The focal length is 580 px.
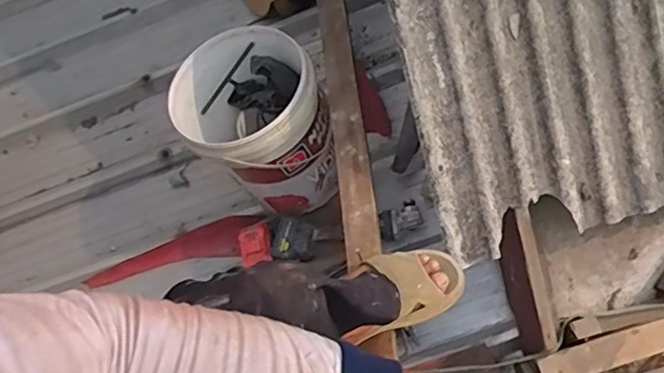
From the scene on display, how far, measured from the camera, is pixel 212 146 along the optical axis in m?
1.158

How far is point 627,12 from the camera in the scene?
3.267 ft

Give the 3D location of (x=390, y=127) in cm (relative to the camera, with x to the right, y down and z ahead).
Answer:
(15.6, -15.6, 152.3)

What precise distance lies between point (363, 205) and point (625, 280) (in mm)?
649

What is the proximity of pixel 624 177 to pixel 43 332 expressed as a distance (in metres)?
1.008

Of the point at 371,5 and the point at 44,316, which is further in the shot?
the point at 371,5

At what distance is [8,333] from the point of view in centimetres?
28.6

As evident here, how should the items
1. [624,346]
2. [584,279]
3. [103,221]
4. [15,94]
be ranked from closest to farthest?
[624,346] → [584,279] → [103,221] → [15,94]

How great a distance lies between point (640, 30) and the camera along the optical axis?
100.0cm

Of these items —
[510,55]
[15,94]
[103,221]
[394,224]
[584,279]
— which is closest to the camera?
[510,55]

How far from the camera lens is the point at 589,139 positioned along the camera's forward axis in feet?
3.316

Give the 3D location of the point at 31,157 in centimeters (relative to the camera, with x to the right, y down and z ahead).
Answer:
(-84.3, -8.0, 171.2)

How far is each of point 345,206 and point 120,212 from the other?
0.817 m

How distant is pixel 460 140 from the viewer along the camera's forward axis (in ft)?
3.291

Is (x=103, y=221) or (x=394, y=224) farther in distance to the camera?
(x=103, y=221)

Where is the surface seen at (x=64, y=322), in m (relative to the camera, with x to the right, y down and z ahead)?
(-0.140, 0.072, 0.317)

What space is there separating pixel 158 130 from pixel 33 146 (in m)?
0.369

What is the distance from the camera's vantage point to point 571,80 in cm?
99.6

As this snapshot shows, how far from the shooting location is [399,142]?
4.850 feet

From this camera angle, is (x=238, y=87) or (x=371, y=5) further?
(x=371, y=5)

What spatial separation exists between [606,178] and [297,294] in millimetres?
782

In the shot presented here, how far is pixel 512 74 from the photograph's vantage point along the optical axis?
3.217ft

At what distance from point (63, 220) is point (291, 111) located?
2.801 feet
